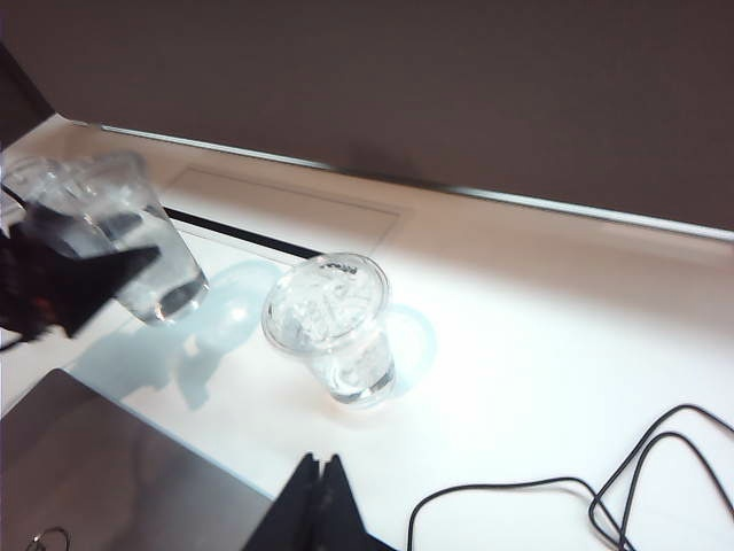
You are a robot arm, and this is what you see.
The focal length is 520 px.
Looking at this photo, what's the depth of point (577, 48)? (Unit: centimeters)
Estimated at 38.1 cm.
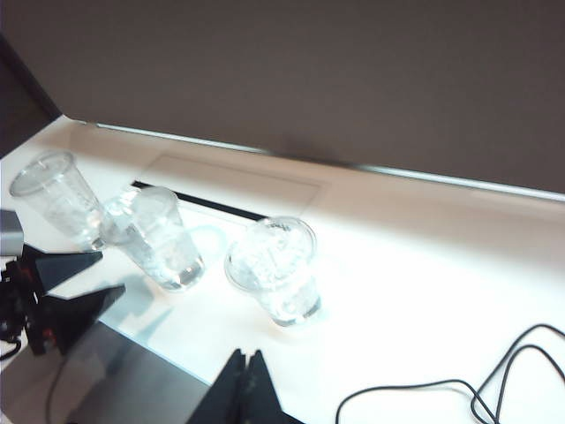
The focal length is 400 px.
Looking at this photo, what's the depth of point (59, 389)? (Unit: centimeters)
Estimated at 45.4 cm.
